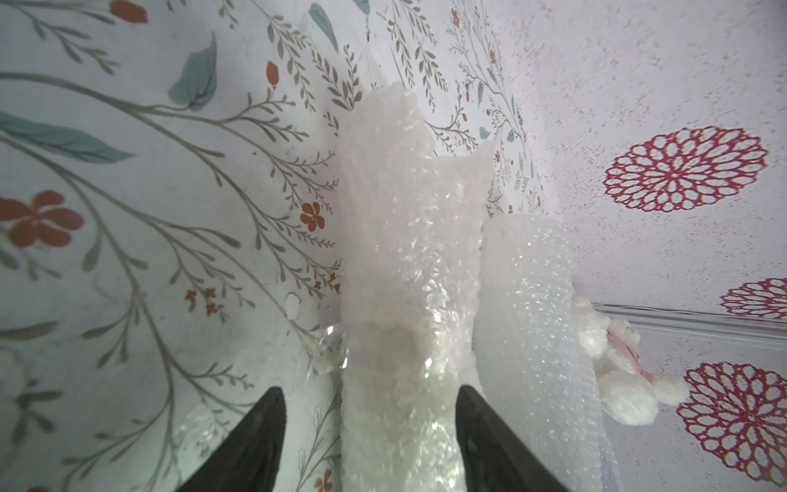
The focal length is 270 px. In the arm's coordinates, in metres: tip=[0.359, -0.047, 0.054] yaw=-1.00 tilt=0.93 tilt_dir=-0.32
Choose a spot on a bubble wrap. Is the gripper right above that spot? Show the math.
Bubble wrap: pixel (419, 267)
Where the gripper would land: (303, 365)
Gap right in the image ≈ 0.024 m
Gap up in the image ≈ 0.041 m
Image right, in the arm's axes = (cos(yaw), sin(yaw)) = (cos(-1.00), sin(-1.00)) = (0.540, -0.841)
Image up, in the arm's axes = (-sin(yaw), cos(yaw)) = (0.841, 0.540)
Move = gap right × image right + gap up × image up = 0.024 × (0.540, -0.841) + 0.041 × (0.841, 0.540) = (0.047, 0.002) m
New position = tip + move = (0.359, -0.047) + (0.047, 0.002) = (0.406, -0.045) m
Length of the move = √(0.047² + 0.002²) = 0.047 m
Lined up (within 0.02 m)? 0.047 ≥ 0.02, so no
